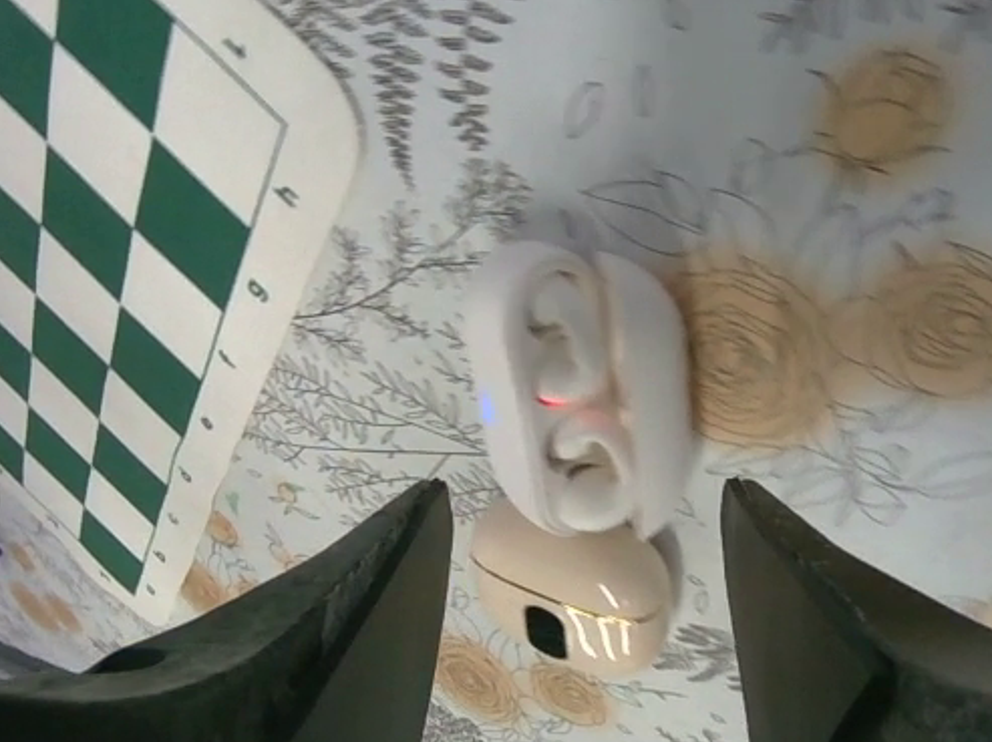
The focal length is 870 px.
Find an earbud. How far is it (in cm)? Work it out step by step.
Location: (588, 437)
Edge pixels: (556, 471), (630, 471)
Apparent size = 630 - 556 = 74 px
Real size: about 1.6 cm
Distance = focal length * real size / apparent size = 870 * 1.6 / 74 = 18.8 cm
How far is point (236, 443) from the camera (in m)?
0.291
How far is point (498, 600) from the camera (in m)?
0.221
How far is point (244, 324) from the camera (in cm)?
25.4
